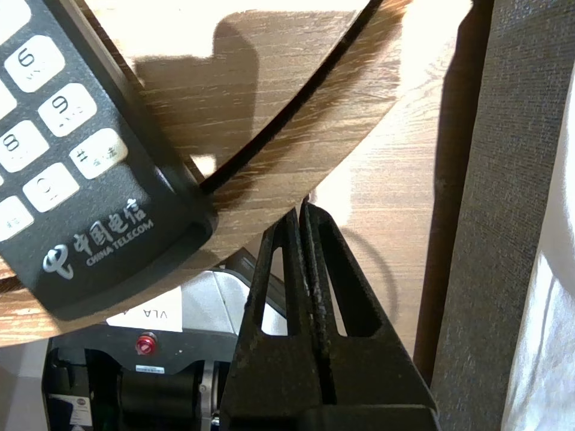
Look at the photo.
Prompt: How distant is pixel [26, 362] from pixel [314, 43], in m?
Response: 0.661m

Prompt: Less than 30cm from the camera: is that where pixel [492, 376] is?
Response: No

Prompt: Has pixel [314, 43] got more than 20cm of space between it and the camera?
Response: No

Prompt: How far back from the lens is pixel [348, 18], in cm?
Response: 10.1cm

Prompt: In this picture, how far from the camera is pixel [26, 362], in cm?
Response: 54.9cm

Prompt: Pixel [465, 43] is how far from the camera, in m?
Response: 0.647m

